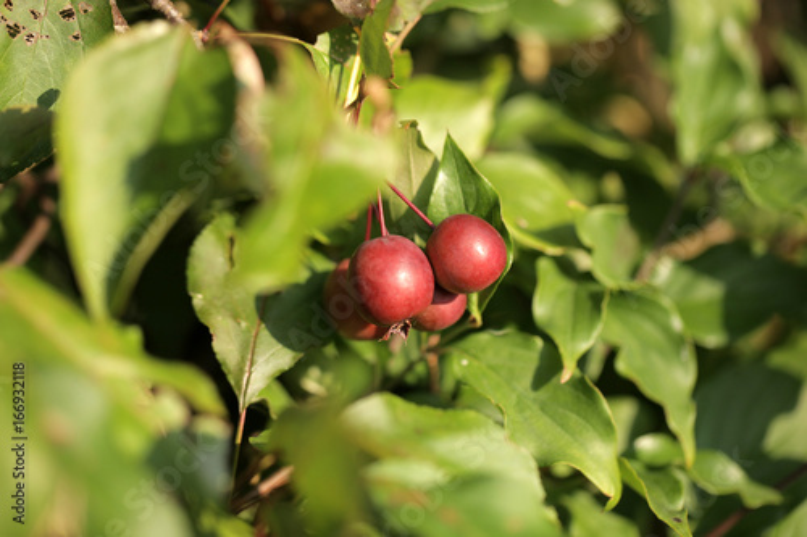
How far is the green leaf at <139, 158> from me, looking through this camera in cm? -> ~19.5 cm
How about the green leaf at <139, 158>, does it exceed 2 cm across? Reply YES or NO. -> YES
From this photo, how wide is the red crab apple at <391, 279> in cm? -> ~1.9 cm
